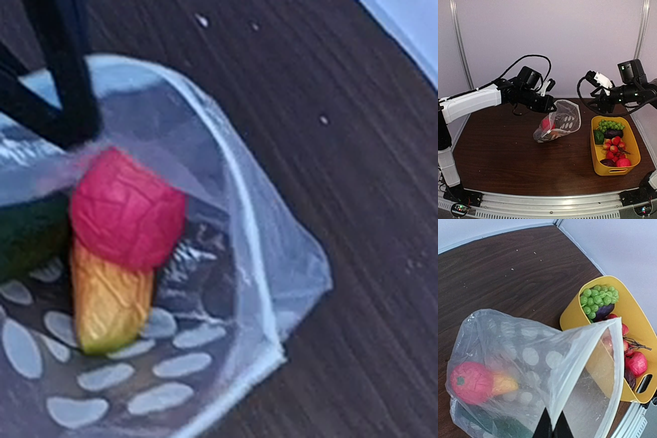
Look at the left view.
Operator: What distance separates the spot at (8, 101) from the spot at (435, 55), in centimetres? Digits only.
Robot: 52.5
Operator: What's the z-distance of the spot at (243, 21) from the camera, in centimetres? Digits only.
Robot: 59.7
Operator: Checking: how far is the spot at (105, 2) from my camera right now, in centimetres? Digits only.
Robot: 56.8
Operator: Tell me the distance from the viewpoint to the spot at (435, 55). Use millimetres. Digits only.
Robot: 635
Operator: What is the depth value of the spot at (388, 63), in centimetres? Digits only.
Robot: 61.5
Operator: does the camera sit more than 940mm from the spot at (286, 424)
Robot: no
